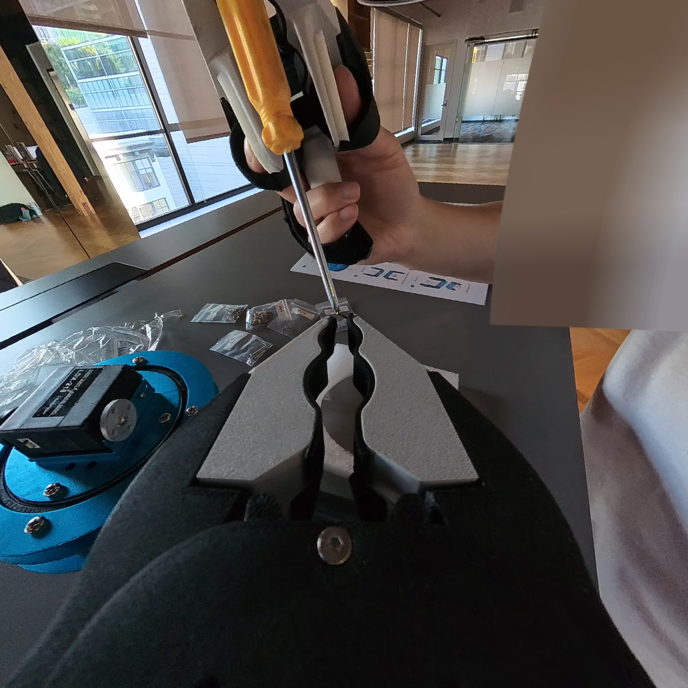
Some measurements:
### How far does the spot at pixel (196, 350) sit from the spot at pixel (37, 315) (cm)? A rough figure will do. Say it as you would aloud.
Twenty-seven centimetres

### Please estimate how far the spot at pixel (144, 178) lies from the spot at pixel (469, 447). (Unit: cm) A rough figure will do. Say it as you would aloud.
Four hundred thirty-nine centimetres

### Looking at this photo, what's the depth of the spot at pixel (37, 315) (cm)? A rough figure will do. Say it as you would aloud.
Thirty-nine centimetres

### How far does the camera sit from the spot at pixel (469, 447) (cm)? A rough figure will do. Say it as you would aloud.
Seven centimetres

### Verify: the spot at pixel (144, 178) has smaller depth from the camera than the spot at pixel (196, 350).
No

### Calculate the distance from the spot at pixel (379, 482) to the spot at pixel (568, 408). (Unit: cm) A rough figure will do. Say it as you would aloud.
Twenty-four centimetres

